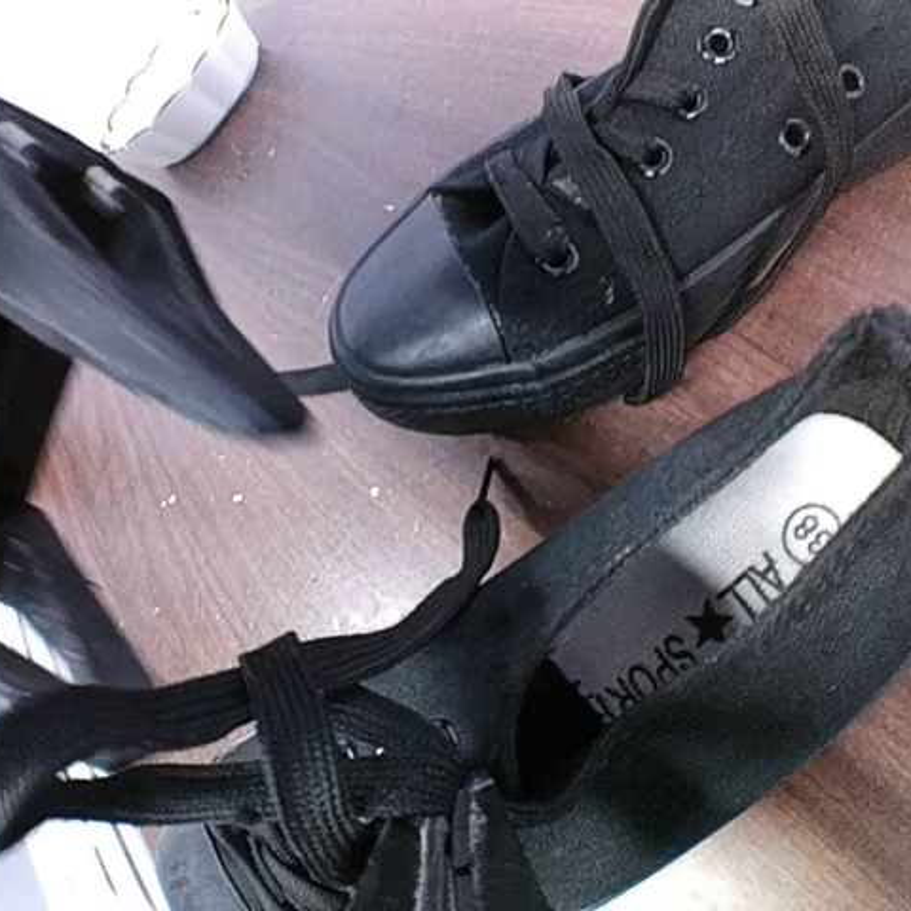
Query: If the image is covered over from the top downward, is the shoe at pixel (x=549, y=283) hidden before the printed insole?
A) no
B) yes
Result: B
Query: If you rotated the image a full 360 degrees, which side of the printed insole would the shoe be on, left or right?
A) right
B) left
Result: B
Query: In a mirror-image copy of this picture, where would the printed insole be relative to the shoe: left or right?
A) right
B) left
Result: B
